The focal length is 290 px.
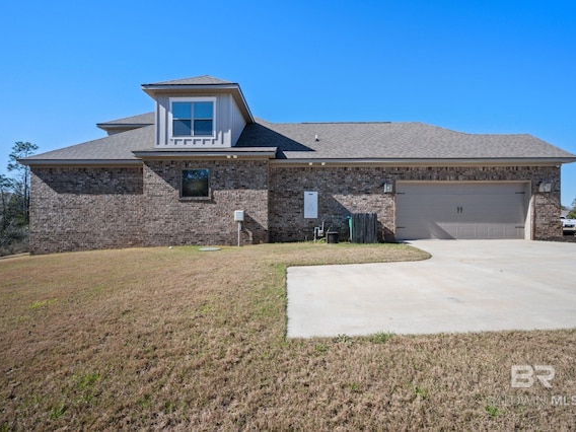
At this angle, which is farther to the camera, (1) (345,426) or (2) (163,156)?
(2) (163,156)

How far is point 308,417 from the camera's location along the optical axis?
7.52 ft

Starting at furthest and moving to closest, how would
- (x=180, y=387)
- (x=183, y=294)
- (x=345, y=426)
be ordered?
(x=183, y=294), (x=180, y=387), (x=345, y=426)

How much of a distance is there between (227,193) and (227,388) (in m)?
10.2

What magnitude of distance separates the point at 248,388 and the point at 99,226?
1317cm

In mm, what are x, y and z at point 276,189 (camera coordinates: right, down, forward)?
(-524, -1214, 13054)

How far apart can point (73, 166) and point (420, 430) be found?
15.6 metres

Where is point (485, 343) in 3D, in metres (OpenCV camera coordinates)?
(2.16, 1.39, 3.19)

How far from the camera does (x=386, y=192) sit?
13000 millimetres

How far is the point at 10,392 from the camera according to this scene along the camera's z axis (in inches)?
109

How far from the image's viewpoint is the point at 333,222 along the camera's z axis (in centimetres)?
1296

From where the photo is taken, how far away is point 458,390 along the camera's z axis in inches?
98.4

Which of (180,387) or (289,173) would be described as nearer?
(180,387)

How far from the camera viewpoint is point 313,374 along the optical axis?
275cm

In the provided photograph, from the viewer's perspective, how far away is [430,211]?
1331cm

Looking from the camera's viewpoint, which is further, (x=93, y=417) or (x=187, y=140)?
(x=187, y=140)

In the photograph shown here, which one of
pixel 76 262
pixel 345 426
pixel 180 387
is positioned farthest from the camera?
pixel 76 262

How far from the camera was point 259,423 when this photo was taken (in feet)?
7.42

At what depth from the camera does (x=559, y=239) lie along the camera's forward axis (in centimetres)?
1259

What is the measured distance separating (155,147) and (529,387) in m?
13.3

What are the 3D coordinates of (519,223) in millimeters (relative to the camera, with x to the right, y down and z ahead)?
(10515, 335, 13228)

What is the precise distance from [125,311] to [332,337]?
3145 mm

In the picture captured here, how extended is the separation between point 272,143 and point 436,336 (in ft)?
39.7
